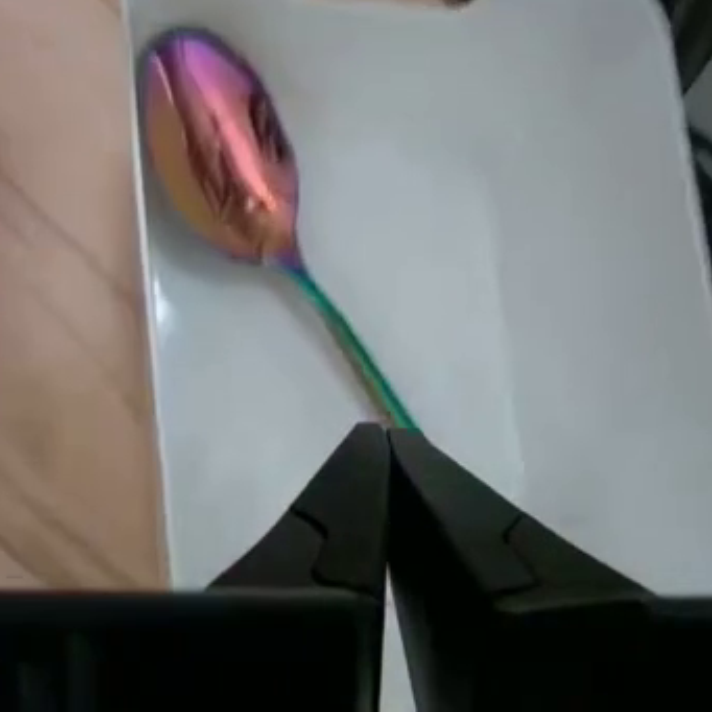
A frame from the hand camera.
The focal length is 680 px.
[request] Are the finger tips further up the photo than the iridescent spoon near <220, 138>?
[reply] no
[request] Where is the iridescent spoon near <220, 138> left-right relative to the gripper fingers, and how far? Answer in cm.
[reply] left by 3.9 cm
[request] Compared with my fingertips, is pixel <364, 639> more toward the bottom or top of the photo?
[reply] bottom
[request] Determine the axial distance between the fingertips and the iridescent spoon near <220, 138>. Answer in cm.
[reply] roughly 9.5 cm
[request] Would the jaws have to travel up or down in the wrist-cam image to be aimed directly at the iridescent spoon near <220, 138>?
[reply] up
